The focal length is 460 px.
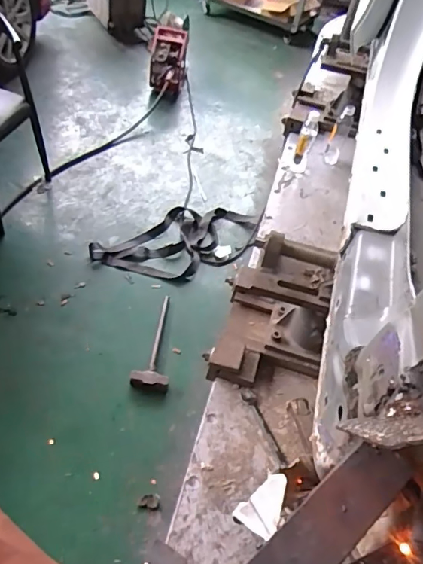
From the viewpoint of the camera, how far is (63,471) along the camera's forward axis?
4.529 ft

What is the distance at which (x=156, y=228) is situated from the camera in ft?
7.35

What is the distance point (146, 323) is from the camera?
72.46 inches

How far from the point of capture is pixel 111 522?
131.4 cm

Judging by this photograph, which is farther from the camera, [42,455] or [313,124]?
[313,124]

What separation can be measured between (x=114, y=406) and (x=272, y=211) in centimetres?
86.9

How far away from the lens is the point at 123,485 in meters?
1.38

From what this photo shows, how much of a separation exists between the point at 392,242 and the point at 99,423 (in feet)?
3.73

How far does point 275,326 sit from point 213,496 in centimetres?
43.8

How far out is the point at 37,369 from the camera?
1649mm

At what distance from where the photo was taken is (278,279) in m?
0.99

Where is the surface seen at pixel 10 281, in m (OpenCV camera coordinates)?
(-0.876, -0.003, 1.935)

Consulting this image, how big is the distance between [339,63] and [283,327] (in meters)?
1.25

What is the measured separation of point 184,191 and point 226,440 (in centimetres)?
173.7

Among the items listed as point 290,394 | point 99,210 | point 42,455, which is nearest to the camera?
point 290,394

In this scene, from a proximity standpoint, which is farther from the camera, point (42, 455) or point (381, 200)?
point (42, 455)

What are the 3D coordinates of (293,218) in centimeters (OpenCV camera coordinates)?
(26.6, -20.5, 155.3)

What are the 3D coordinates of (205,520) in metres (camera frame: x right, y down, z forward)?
(-0.011, 0.471, 0.863)

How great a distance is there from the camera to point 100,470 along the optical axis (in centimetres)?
139.2

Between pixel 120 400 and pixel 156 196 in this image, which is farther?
pixel 156 196

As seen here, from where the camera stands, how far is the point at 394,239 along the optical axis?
78.1cm

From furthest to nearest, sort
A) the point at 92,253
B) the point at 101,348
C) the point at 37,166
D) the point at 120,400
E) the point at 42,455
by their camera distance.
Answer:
the point at 37,166 > the point at 92,253 > the point at 101,348 > the point at 120,400 > the point at 42,455

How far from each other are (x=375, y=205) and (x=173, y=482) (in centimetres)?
103.3
